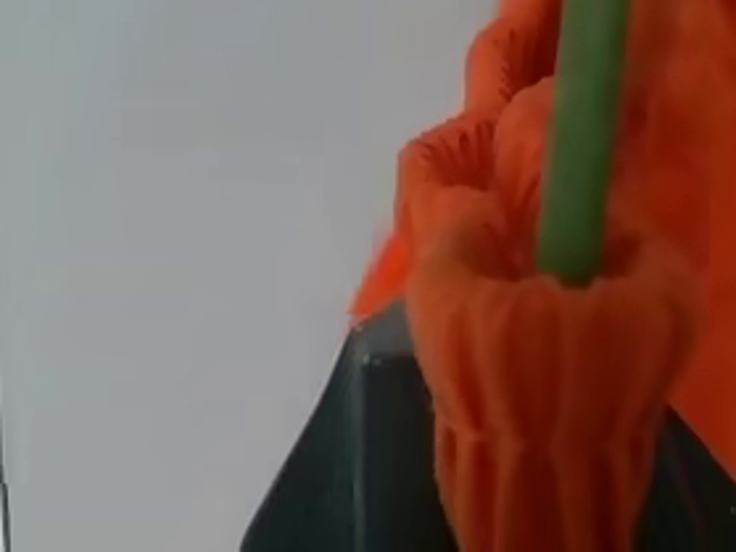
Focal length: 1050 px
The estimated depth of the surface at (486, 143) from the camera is 3.1 inches.
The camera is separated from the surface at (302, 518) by 2.6 inches.
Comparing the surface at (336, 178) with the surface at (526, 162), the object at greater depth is the surface at (336, 178).
